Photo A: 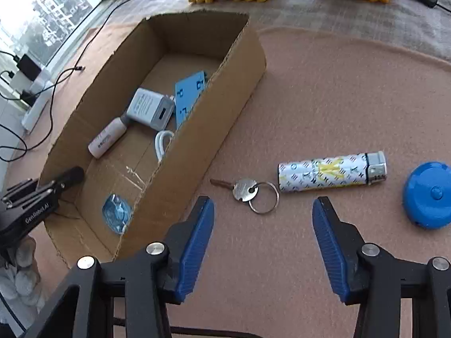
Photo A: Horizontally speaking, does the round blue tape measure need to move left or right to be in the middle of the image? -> Left.
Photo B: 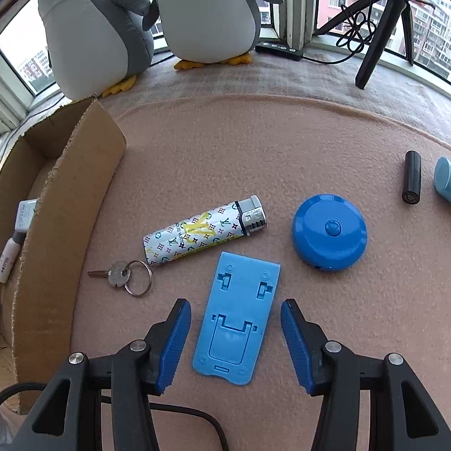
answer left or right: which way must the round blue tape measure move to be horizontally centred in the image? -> Left.
